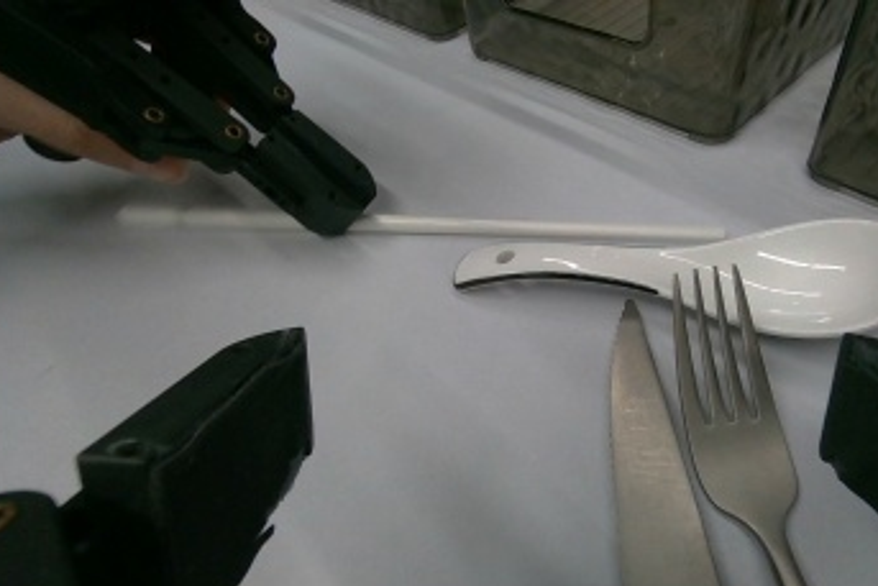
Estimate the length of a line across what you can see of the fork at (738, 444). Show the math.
Physical size ≈ 2.3 cm
Endpoints: (692, 457), (781, 433)
Size in the image = √((781 − 692)² + (457 − 433)²) = 92 px
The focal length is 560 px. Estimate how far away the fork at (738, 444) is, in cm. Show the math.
Distance = focal length × physical size ÷ size in the image = 560 × 2.3 ÷ 92 = 14.0 cm
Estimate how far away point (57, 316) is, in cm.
21.5
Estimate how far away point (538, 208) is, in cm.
20.8
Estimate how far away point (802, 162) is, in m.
0.200
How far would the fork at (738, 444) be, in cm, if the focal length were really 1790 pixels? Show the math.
Distance = focal length × physical size ÷ size in the image = 1790 × 2.3 ÷ 92 = 44.8 cm
